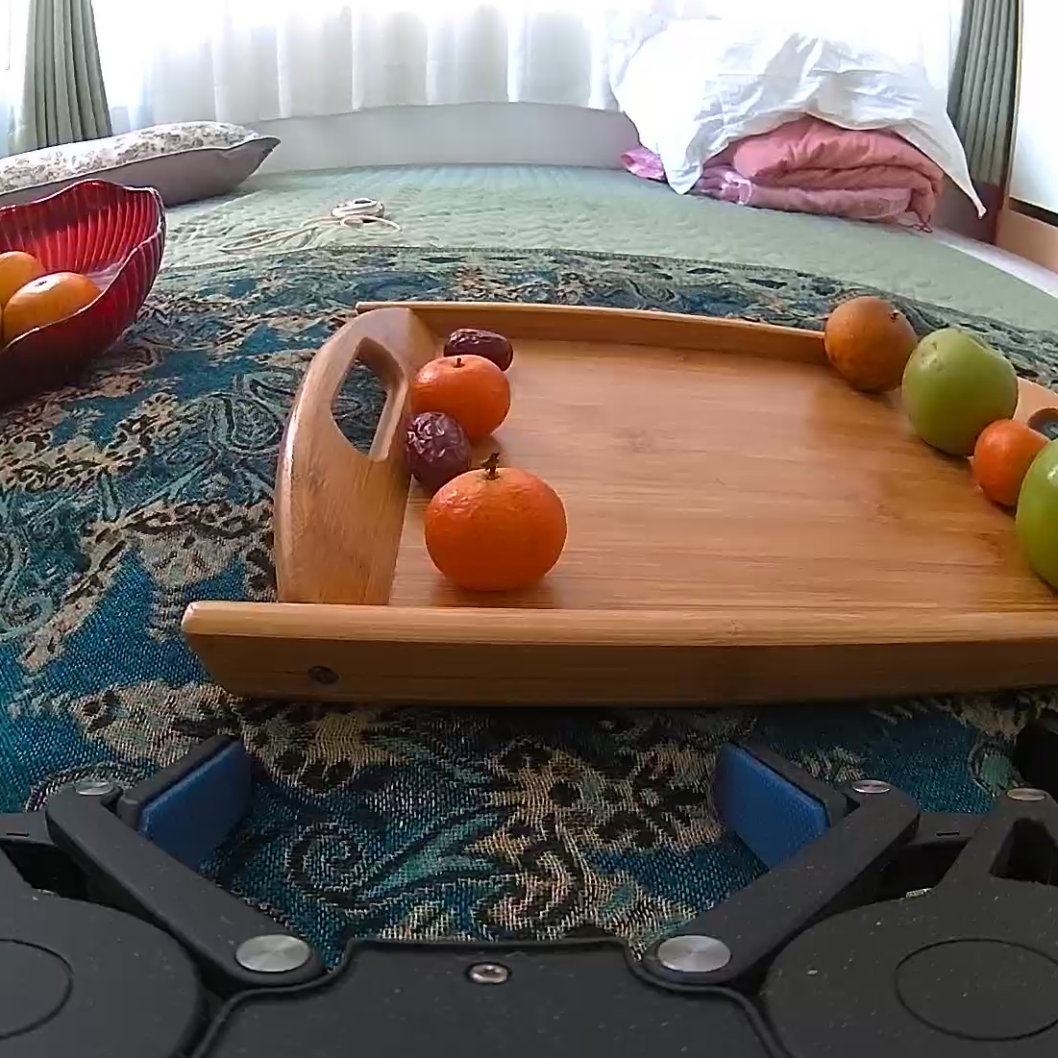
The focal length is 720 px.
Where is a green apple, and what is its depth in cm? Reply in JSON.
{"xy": [958, 384], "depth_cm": 25.2}
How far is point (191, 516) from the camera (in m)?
0.223
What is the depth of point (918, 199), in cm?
112.5
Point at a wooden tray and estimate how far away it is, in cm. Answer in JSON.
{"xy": [771, 536], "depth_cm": 21.7}
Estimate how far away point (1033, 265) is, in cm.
108.0
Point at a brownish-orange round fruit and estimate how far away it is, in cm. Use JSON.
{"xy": [867, 336], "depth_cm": 31.0}
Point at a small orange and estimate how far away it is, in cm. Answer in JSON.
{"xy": [493, 528], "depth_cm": 17.7}
